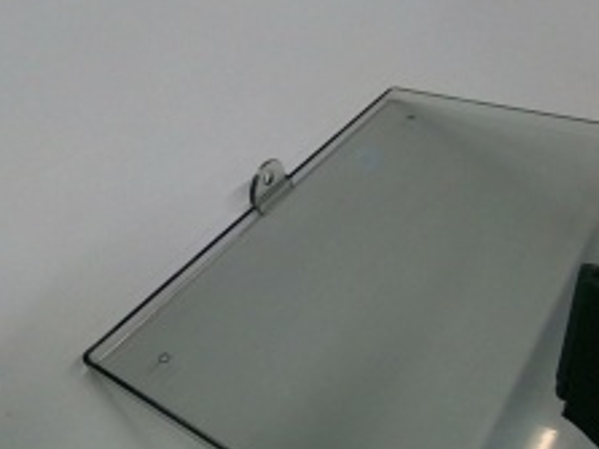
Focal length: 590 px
Q: Distance from the spot at pixel (251, 135) to the spot at pixel (466, 119) (centimetres)? Number only.
A: 10.0
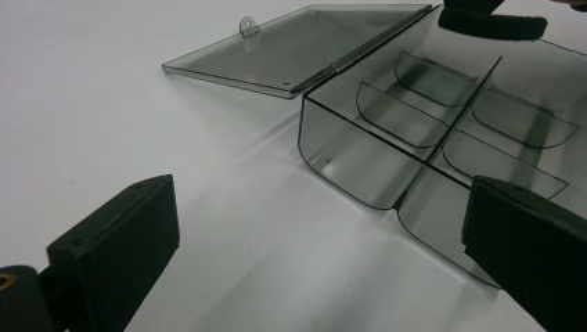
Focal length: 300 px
Q: Distance from the spot at pixel (400, 271) to the spot at pixel (60, 143) (centimetres)? Number only.
A: 19.5
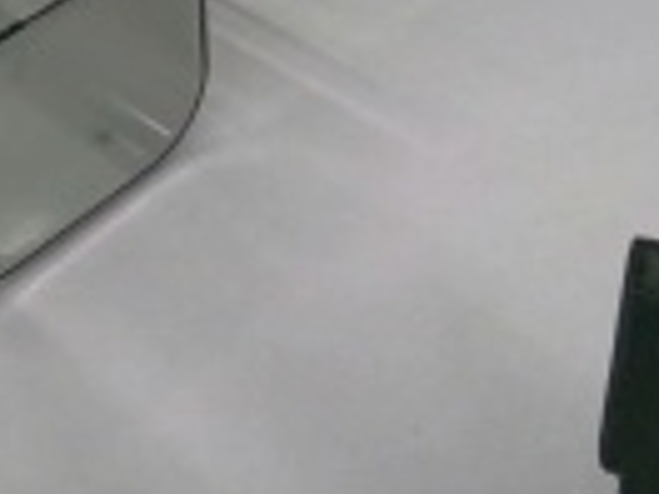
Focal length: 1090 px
Q: Distance from the spot at pixel (92, 376) to the spot at pixel (247, 351) (centimetres)? Number only.
A: 2.4
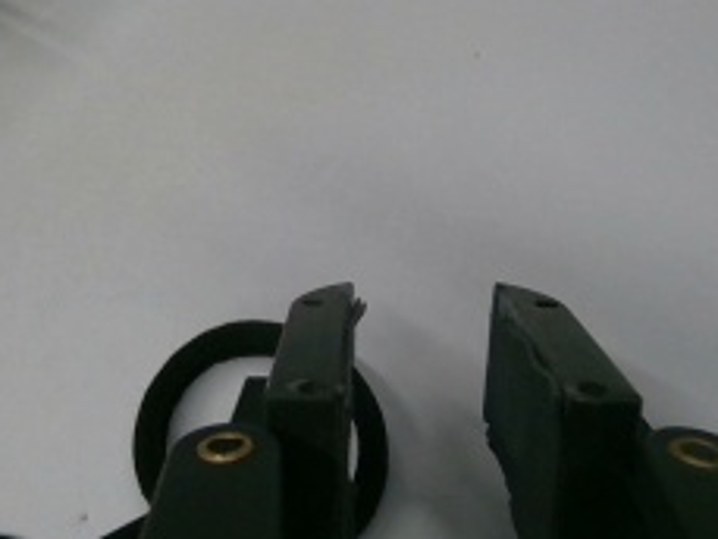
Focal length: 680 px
Q: Distance from the spot at pixel (230, 167) to the spot at pixel (86, 299) (centimetres)? Number only.
A: 4.4
